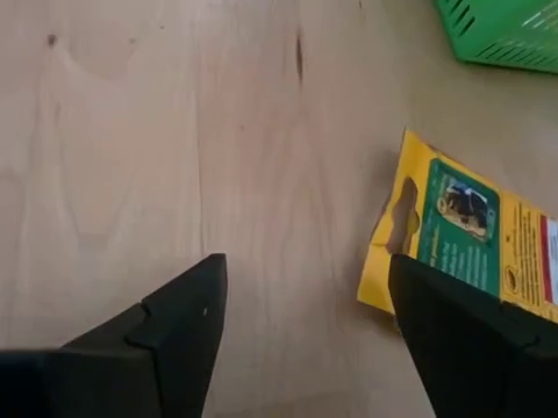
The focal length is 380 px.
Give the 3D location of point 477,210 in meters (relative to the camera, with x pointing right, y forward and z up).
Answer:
(0.076, 0.145, -0.001)

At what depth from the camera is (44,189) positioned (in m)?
0.099

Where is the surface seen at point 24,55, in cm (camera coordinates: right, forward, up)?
(-7.5, 11.0, 4.5)

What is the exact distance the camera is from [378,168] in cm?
14.4

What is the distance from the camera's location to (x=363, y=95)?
154 millimetres

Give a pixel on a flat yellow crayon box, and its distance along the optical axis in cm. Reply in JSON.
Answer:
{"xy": [500, 253], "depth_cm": 14.2}

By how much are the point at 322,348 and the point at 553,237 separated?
0.116 meters

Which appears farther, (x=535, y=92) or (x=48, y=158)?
(x=535, y=92)

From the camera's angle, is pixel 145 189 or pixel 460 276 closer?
pixel 145 189

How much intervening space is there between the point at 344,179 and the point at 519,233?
0.249ft

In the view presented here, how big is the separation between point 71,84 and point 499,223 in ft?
0.519

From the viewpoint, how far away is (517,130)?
0.606ft

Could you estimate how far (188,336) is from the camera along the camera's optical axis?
0.238ft

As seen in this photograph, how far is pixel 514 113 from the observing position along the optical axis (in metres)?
0.189

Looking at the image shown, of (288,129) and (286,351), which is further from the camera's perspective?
(288,129)

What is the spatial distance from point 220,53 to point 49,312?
0.099m

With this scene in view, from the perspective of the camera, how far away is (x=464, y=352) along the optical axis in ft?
0.238

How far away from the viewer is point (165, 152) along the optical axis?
0.115 m
